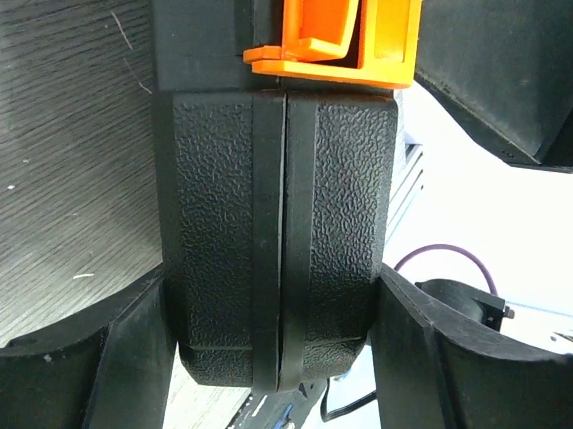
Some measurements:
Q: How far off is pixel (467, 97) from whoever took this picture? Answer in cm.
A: Roughly 12.5 cm from the viewpoint.
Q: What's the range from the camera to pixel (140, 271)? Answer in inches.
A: I'd estimate 8.1 in.
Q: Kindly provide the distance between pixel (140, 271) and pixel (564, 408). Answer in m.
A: Roughly 0.193 m in a straight line.
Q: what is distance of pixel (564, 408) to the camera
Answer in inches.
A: Approximately 1.9 in.
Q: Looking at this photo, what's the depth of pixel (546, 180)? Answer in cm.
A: Roughly 55.1 cm.
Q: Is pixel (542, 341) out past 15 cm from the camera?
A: yes
